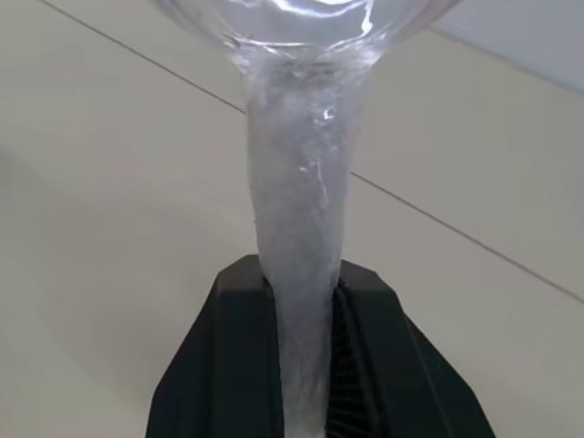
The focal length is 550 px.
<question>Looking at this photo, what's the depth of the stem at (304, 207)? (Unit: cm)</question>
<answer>7.8 centimetres</answer>
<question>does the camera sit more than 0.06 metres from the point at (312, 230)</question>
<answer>yes</answer>
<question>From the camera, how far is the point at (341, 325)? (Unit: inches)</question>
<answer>2.9 inches</answer>
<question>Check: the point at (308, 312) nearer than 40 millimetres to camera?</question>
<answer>no</answer>
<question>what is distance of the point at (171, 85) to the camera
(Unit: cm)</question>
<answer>33.5 centimetres</answer>
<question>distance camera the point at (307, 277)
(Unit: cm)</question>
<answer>7.8 centimetres</answer>
